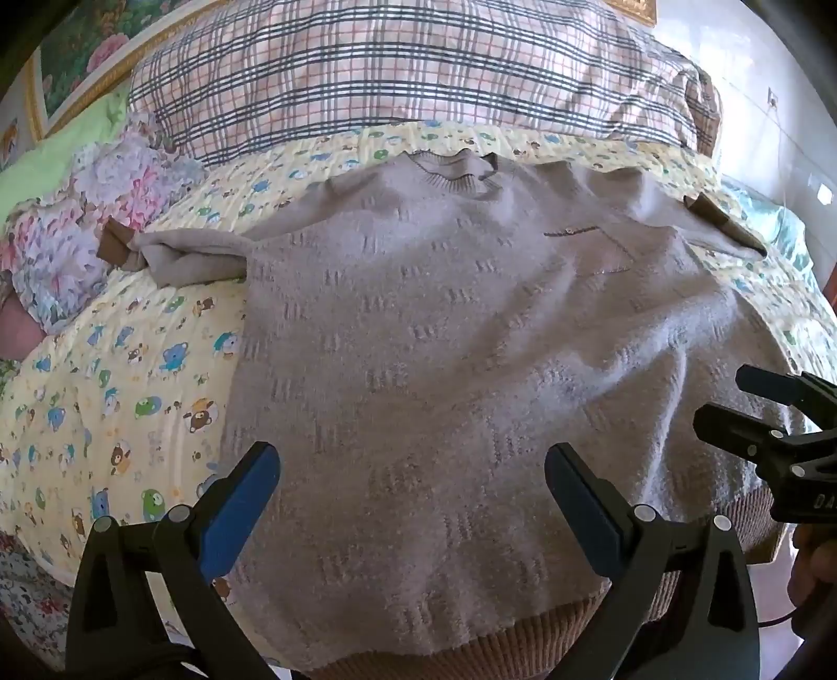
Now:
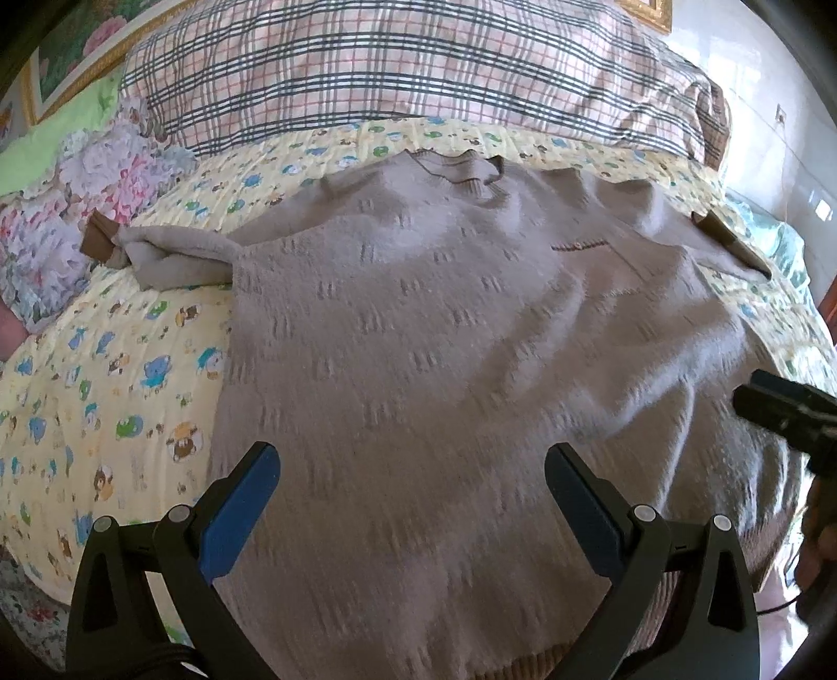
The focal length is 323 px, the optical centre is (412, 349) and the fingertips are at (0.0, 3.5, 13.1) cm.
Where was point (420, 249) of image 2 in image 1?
[419, 239]
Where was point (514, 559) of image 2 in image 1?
[511, 512]
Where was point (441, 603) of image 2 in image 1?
[439, 554]
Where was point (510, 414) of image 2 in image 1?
[502, 373]
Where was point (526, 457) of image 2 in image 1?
[517, 410]
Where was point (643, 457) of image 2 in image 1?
[634, 413]
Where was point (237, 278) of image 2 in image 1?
[251, 269]
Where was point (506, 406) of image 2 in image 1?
[498, 367]
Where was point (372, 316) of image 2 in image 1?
[375, 298]
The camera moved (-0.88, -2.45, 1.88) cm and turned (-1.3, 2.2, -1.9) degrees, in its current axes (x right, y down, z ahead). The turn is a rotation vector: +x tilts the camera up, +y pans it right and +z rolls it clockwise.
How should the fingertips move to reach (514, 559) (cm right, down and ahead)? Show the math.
In image 1: (511, 512)
Lens distortion: too large to triangulate
Depth by eye: about 13.4 cm
Right of the camera: about 5.2 cm
Down from the camera: about 10.8 cm
From the fingertips = (right, down, depth) - fingertips = (5.2, 10.8, 13.4) - (0.0, 3.5, 13.1) = (5.2, 7.3, 0.3) cm
Would closing now pinch that exact spot? no
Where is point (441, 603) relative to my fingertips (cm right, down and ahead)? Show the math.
In image 1: (439, 554)
Lens distortion: too large to triangulate
Depth by eye: about 12.0 cm
Right of the camera: about 1.4 cm
Down from the camera: about 12.3 cm
From the fingertips = (right, down, depth) - fingertips = (1.4, 12.3, 12.0) - (0.0, 3.5, 13.1) = (1.4, 8.8, -1.1) cm
Would closing now pinch that exact spot? no
